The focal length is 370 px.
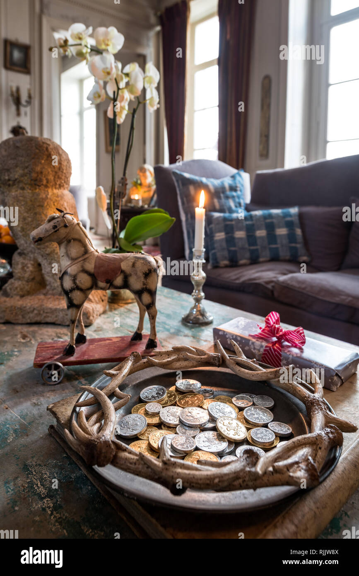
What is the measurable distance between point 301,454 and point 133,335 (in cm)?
53

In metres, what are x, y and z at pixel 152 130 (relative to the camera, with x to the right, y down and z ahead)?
(-0.36, -2.07, 4.88)

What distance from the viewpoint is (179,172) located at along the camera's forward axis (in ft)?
6.24

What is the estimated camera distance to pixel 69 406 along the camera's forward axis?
0.56m

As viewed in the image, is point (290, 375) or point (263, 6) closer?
point (290, 375)

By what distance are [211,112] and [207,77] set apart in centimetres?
42

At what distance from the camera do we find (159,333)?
95cm

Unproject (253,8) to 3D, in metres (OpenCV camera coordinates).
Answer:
(0.66, -2.49, 3.33)

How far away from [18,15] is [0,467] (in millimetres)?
4864

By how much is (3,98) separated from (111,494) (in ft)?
15.2

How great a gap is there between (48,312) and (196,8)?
14.7 feet

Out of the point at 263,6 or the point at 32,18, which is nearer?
the point at 263,6

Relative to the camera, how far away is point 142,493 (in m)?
0.35

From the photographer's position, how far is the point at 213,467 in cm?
36

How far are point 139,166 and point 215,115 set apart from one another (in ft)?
4.27

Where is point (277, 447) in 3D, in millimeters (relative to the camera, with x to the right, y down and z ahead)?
(99, 161, 377)

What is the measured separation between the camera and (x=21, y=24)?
3973 millimetres

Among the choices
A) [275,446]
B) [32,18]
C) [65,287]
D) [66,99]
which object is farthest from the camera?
[66,99]

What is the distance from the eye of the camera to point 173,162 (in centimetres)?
449

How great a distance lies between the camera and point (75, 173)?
7.17 m

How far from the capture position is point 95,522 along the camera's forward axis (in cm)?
40

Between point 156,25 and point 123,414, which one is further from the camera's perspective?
point 156,25

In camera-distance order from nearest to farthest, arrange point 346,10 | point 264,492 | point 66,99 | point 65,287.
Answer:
point 264,492 → point 65,287 → point 346,10 → point 66,99
